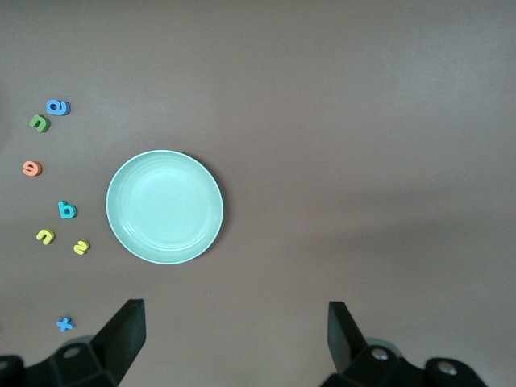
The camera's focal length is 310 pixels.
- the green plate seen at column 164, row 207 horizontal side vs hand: left
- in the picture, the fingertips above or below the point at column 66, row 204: below
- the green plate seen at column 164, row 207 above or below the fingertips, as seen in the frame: above
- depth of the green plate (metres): 0.548
